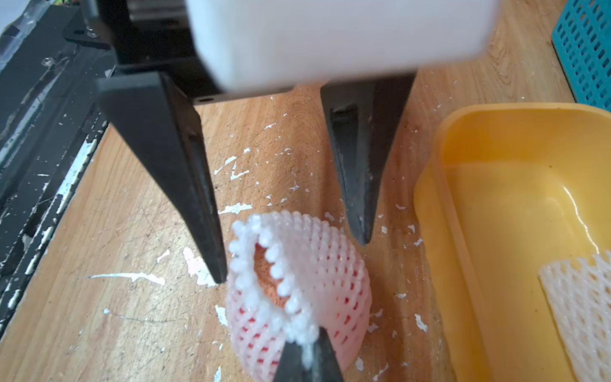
1. How far is the point at <215, 141> from me, looking through this camera? (in cm)
25.2
2. How far back from the lens is the point at <28, 89>? (in cm)
26.4
3. How far off is the point at <274, 196> from whoever took this picture? (in cm)
23.3
4. Give the depth of the point at <545, 312> relative to the camera. (in cm)
20.2
